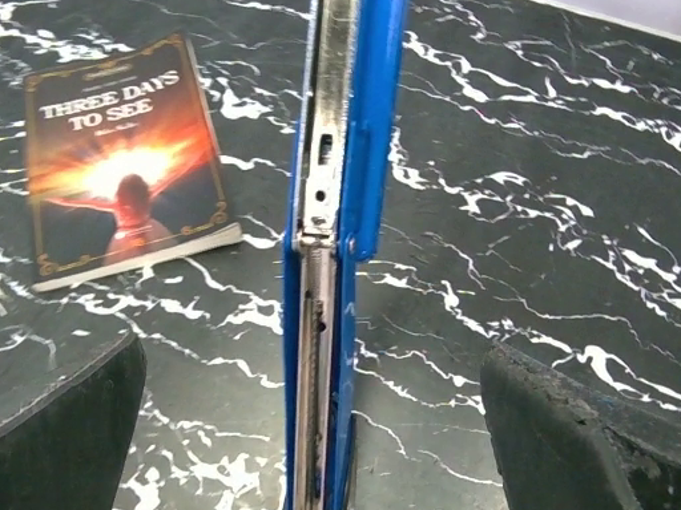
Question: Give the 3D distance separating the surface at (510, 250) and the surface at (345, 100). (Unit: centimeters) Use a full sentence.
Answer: The real-world distance between the surface at (510, 250) and the surface at (345, 100) is approximately 25.6cm.

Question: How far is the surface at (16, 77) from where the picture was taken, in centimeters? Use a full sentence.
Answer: The z-distance from the camera to the surface at (16, 77) is 48.8cm.

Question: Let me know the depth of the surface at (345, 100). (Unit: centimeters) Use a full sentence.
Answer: By my estimate, the surface at (345, 100) is 19.0cm from the camera.

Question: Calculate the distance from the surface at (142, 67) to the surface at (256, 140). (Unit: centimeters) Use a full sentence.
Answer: The surface at (256, 140) lies at a distance from the surface at (142, 67) of about 11.9cm.

